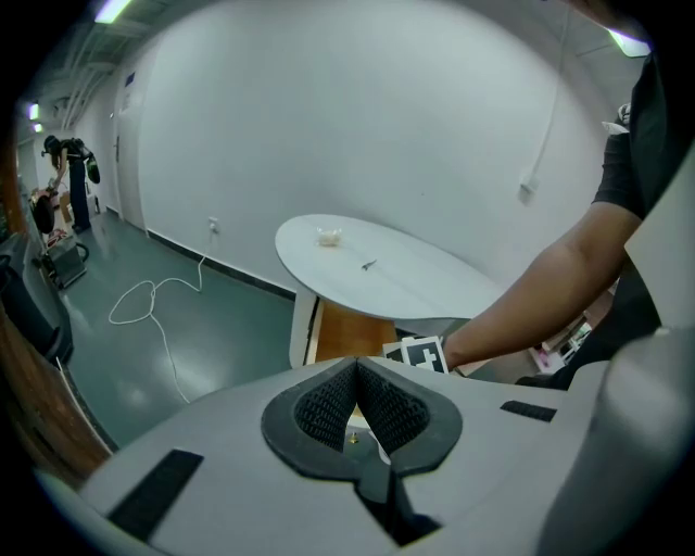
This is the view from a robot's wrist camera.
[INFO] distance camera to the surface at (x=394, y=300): 35 centimeters
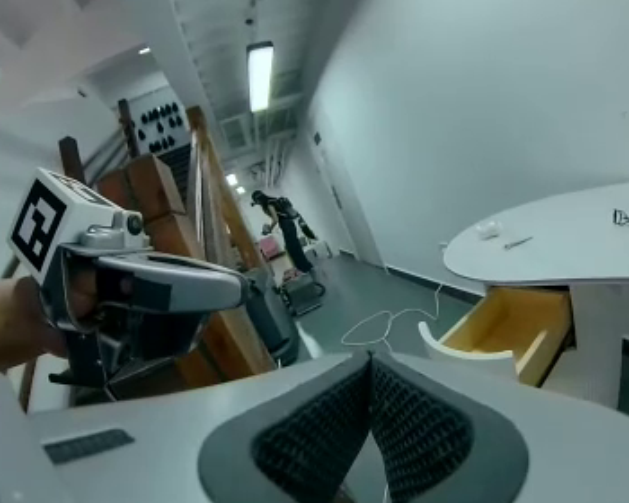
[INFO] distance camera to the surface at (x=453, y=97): 107 centimeters
